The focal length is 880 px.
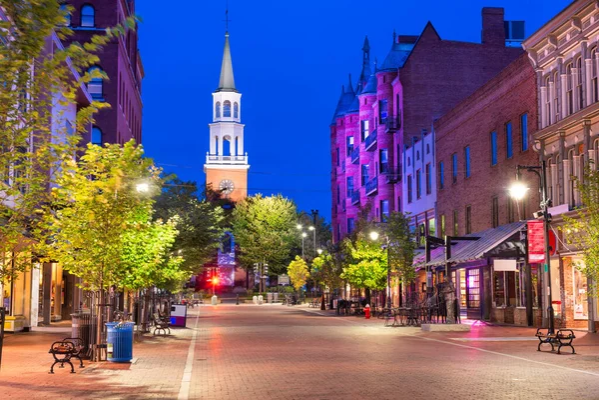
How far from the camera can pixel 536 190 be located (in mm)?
39031

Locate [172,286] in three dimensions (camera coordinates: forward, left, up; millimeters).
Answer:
(52500, 7552, -5124)

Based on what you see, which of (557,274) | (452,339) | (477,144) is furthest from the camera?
(477,144)

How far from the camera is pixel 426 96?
62.5 m

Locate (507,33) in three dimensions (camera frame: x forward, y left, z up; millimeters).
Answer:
(66000, -15525, 12398)

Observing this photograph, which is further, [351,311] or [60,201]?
[351,311]

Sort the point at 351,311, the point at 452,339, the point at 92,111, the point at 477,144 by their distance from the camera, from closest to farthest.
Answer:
the point at 92,111 → the point at 452,339 → the point at 477,144 → the point at 351,311

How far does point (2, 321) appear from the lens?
579 inches

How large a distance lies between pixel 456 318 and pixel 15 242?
2870cm

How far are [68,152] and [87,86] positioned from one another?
164ft

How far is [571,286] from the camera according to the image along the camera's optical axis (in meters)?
35.7

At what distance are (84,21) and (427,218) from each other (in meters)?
27.6

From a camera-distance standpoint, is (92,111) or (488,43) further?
(488,43)

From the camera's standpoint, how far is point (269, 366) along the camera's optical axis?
67.6ft

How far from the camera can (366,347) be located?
26.6m

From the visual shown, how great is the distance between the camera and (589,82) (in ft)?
109

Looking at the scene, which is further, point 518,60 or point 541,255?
point 518,60

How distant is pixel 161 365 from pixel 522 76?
25400mm

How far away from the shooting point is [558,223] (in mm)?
36031

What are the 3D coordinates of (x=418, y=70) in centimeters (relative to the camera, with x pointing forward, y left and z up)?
(6250, -843, 913)

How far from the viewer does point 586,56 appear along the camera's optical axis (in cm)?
3353

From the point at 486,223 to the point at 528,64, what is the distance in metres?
9.67

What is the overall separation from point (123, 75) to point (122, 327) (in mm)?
47640
